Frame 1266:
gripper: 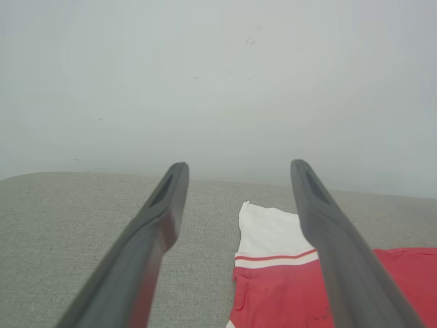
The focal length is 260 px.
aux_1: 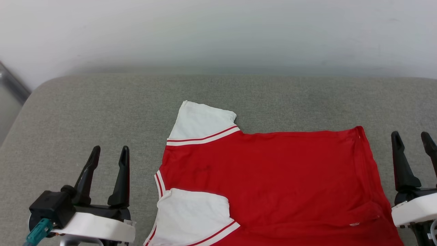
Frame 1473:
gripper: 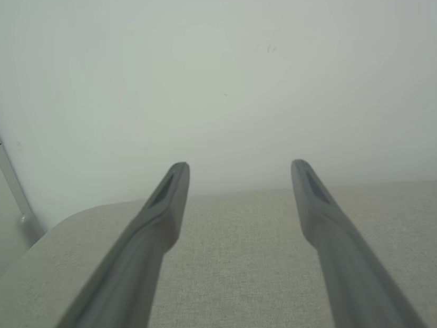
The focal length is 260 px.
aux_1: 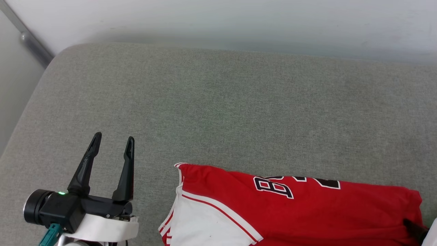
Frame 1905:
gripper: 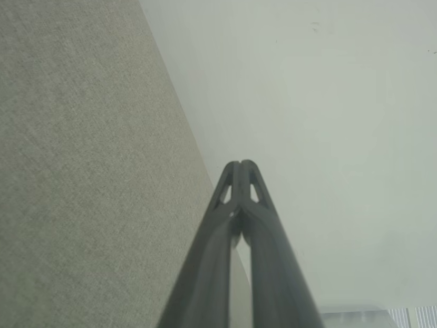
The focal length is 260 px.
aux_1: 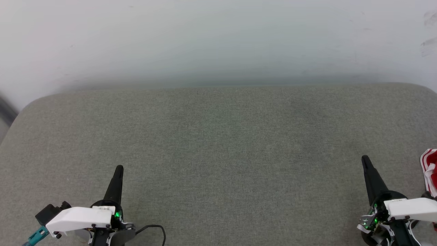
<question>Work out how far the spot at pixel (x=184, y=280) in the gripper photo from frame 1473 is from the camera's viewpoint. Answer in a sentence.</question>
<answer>The spot at pixel (x=184, y=280) in the gripper photo from frame 1473 has a depth from the camera of 314 millimetres.</answer>
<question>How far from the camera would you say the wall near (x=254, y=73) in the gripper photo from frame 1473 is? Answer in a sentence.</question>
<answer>Looking through the camera, the wall near (x=254, y=73) in the gripper photo from frame 1473 is about 563 millimetres away.</answer>
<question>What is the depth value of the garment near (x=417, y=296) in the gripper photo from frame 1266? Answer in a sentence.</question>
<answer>Relative to the camera, the garment near (x=417, y=296) in the gripper photo from frame 1266 sits at a depth of 281 millimetres.</answer>
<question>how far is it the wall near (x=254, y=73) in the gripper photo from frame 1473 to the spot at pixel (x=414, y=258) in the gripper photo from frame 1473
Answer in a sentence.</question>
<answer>Between the wall near (x=254, y=73) in the gripper photo from frame 1473 and the spot at pixel (x=414, y=258) in the gripper photo from frame 1473, the distance is 449 millimetres.</answer>
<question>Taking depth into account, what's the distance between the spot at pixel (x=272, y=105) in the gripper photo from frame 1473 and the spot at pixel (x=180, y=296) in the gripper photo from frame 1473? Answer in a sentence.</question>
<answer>The distance of the spot at pixel (x=272, y=105) in the gripper photo from frame 1473 from the spot at pixel (x=180, y=296) in the gripper photo from frame 1473 is about 439 millimetres.</answer>
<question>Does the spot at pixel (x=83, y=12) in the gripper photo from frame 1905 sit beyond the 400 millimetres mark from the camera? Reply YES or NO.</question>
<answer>NO</answer>
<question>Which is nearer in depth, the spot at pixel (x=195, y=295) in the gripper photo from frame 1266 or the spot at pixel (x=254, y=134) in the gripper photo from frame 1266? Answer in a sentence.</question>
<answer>Out of the spot at pixel (x=195, y=295) in the gripper photo from frame 1266 and the spot at pixel (x=254, y=134) in the gripper photo from frame 1266, closest to the camera is the spot at pixel (x=195, y=295) in the gripper photo from frame 1266.</answer>
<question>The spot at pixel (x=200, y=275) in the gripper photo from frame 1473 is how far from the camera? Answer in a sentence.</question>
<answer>The spot at pixel (x=200, y=275) in the gripper photo from frame 1473 is at a depth of 317 millimetres.</answer>
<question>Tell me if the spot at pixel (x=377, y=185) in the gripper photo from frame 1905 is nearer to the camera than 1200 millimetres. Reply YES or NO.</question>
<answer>YES</answer>
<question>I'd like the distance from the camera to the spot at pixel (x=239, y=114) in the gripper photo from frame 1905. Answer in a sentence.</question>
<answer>The camera depth at the spot at pixel (x=239, y=114) in the gripper photo from frame 1905 is 615 millimetres.</answer>
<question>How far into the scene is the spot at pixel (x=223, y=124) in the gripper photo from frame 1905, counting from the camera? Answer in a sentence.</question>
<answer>The range from the camera to the spot at pixel (x=223, y=124) in the gripper photo from frame 1905 is 638 millimetres.</answer>
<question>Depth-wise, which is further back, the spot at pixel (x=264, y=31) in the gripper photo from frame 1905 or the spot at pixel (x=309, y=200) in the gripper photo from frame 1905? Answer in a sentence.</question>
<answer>Given the spot at pixel (x=264, y=31) in the gripper photo from frame 1905 and the spot at pixel (x=309, y=200) in the gripper photo from frame 1905, the farther one from the lens is the spot at pixel (x=309, y=200) in the gripper photo from frame 1905.</answer>
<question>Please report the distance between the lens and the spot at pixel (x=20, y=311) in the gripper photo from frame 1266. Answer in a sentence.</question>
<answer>The spot at pixel (x=20, y=311) in the gripper photo from frame 1266 appears at a camera distance of 258 millimetres.</answer>
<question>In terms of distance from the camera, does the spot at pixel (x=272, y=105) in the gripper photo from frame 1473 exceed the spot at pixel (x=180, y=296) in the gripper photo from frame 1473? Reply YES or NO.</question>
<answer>YES</answer>
